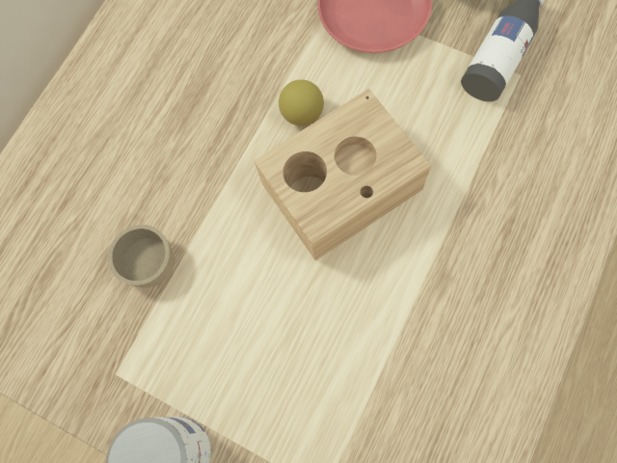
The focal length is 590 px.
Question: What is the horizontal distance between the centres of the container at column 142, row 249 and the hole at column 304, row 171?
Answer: About 20.6 centimeters

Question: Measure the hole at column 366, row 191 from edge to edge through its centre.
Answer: About 1.4 centimeters

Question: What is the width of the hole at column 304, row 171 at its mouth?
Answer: About 4.8 centimeters

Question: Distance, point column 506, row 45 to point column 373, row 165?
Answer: About 21.9 centimeters

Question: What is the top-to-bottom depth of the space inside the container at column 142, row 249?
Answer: About 2.8 centimeters

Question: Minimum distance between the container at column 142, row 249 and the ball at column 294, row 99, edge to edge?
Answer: About 19.9 centimeters

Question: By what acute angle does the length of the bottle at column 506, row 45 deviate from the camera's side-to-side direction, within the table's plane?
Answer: About 59 deg

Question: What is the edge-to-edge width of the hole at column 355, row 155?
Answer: About 4.6 centimeters

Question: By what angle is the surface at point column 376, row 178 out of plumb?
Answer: About 90 deg

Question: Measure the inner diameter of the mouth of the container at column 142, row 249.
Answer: About 6.1 centimeters

